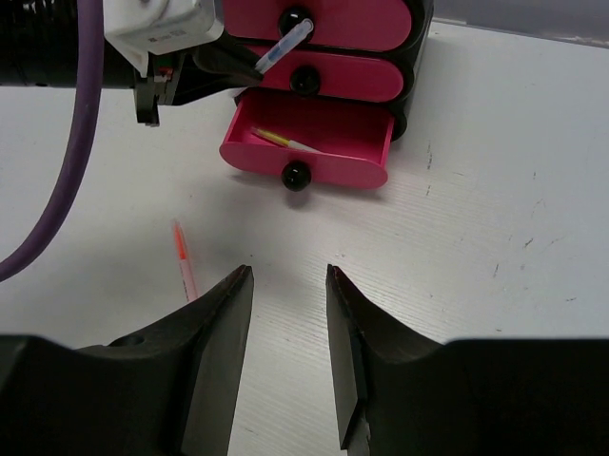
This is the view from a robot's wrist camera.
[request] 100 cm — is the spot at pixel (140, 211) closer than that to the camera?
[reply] Yep
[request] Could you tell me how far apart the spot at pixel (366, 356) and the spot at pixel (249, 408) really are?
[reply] Roughly 29.1 cm
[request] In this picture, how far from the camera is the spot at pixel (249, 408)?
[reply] Roughly 32.1 cm
